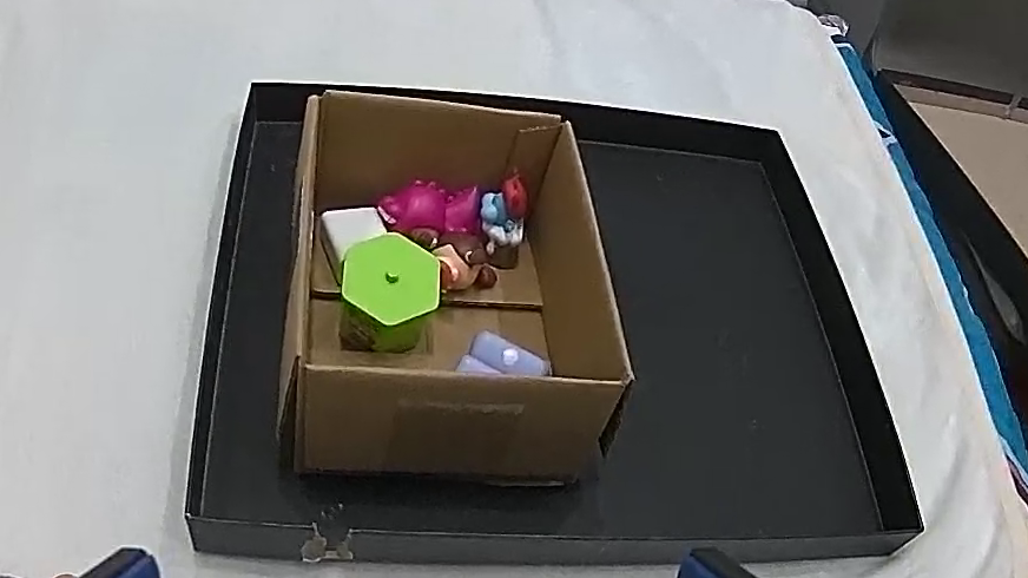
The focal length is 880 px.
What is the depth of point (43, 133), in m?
0.599
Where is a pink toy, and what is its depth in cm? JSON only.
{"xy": [420, 204], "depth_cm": 53.0}
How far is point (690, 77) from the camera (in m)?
0.735
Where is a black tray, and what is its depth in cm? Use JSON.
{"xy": [755, 445], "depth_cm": 51.4}
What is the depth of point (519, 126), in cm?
51.6
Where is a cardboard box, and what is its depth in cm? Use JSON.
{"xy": [355, 412], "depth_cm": 40.0}
